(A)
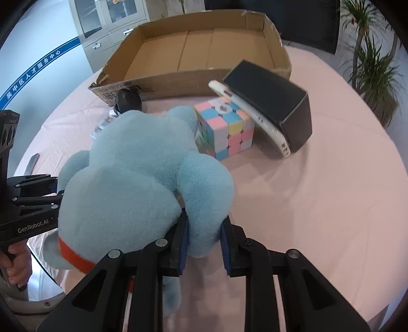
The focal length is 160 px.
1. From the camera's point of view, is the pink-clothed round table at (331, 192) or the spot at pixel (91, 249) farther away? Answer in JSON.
{"answer": "pink-clothed round table at (331, 192)"}
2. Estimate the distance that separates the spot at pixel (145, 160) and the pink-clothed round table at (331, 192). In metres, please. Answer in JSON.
{"answer_m": 0.223}
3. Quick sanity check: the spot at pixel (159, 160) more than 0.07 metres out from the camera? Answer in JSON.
{"answer": true}
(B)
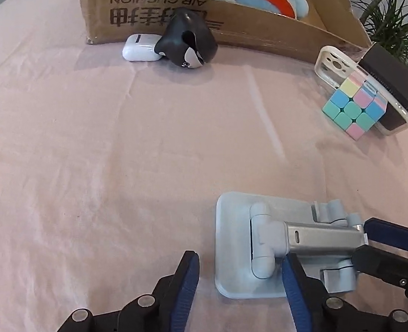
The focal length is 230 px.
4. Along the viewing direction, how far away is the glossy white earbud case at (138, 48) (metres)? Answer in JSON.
{"answer_m": 0.208}
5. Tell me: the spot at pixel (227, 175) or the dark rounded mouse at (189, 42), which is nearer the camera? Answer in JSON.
{"answer": "spot at pixel (227, 175)"}
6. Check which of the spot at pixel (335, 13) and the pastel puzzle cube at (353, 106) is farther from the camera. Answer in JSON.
{"answer": "spot at pixel (335, 13)"}
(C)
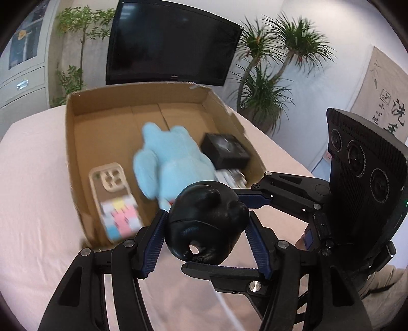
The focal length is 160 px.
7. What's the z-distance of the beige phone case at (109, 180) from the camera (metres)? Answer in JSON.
{"answer_m": 0.282}
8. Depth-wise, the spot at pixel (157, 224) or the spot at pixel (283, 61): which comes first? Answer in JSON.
{"answer": "spot at pixel (157, 224)"}
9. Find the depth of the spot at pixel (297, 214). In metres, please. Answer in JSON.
{"answer_m": 0.127}
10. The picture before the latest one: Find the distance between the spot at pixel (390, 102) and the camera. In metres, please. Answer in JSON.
{"answer_m": 0.203}
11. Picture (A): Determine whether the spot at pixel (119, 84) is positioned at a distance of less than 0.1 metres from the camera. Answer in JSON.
{"answer": false}
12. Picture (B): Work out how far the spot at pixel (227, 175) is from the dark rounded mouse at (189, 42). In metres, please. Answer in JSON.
{"answer_m": 0.125}
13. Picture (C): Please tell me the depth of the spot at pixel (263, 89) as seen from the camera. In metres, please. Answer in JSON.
{"answer_m": 1.324}
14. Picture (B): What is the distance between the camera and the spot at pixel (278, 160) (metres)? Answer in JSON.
{"answer_m": 0.181}
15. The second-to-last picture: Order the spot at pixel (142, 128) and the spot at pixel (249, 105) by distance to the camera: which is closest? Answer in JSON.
{"answer": "spot at pixel (142, 128)"}
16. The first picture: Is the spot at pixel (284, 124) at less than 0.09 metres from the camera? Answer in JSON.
{"answer": false}
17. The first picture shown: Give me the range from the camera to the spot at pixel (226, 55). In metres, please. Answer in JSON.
{"answer_m": 0.325}
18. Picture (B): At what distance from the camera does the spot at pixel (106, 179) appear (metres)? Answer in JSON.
{"answer_m": 0.144}
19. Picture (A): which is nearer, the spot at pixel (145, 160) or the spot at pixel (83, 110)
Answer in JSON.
{"answer": "spot at pixel (145, 160)"}
